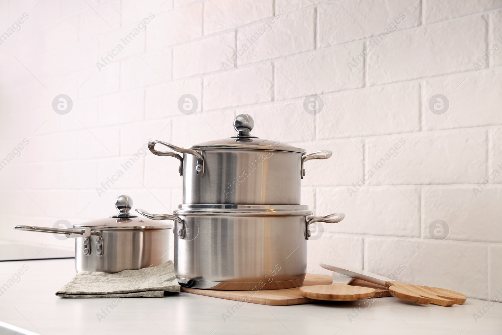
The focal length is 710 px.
Euclidean the wooden spatula at column 401, row 287–the folded cloth napkin at column 123, row 283 (meters) ... 0.48
distance from camera to the wooden cutting board (meters) ... 1.18
the surface at column 219, row 224 depth estimate (meters) ... 1.20
the wooden spatula at column 401, row 287 distance from viewpoint (meters) ... 1.18
the wooden cutting board at column 283, row 293 ↔ the large stainless steel pot at column 241, row 245 distance (meters) ... 0.11
the folded cloth napkin camera range (meters) ... 1.24
